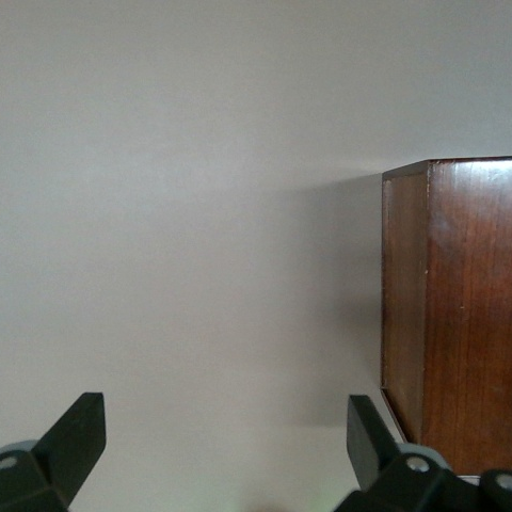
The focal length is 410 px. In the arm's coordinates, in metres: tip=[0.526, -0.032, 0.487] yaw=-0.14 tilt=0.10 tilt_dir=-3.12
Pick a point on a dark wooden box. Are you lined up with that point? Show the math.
Dark wooden box: pixel (486, 351)
Going straight down, the gripper lands at: (276, 267)
Offset right in the image ≈ 0.227 m
Offset up in the image ≈ -0.065 m
Image right, in the arm's axes = (cos(yaw), sin(yaw)) = (cos(-0.14), sin(-0.14)) = (0.990, -0.140)
Image up, in the arm's axes = (-sin(yaw), cos(yaw)) = (0.140, 0.990)
Move = offset right × image right + offset up × image up = 0.227 × (0.990, -0.140) + (-0.065) × (0.140, 0.990) = (0.216, -0.096) m
Goal = tip + move = (0.526, -0.032) + (0.216, -0.096) = (0.742, -0.128) m
Length of the move = √(0.216² + (-0.096)²) = 0.236 m
Lined up (within 0.02 m)? 0.236 ≥ 0.02, so no
